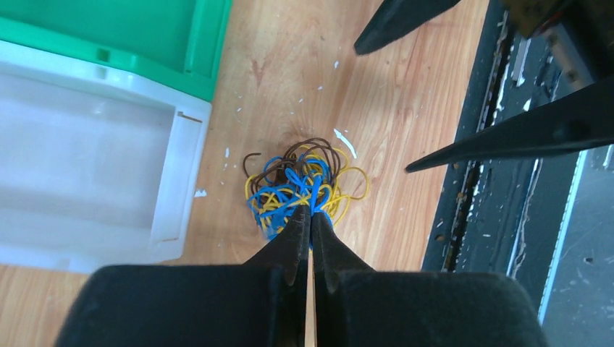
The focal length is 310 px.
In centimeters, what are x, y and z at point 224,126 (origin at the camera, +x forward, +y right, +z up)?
(26.7, -7.5, 4.3)

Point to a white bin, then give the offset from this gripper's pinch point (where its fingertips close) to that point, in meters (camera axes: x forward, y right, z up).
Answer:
(87, 181), offset (0.097, -0.179, 0.014)

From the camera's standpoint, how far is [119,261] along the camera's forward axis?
0.195 metres

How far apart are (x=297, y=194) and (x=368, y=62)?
14.1cm

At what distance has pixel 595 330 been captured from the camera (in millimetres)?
369

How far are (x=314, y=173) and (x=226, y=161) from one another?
0.077 metres

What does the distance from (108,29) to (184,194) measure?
0.475ft

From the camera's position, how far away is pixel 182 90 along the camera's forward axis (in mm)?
210

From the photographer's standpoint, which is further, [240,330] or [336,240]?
[336,240]

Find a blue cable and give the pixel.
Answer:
(313,197)

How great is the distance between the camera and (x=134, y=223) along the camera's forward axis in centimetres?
25.5

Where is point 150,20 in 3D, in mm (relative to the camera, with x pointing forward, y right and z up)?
(248, -129, 125)

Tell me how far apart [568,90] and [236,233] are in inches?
14.94

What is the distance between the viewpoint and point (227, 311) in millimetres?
32

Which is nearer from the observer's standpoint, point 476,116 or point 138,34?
point 138,34

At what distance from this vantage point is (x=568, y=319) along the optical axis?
1.179ft

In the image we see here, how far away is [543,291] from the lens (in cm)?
34.9

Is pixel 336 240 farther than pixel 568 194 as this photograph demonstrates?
No

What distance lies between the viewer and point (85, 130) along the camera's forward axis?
0.799ft
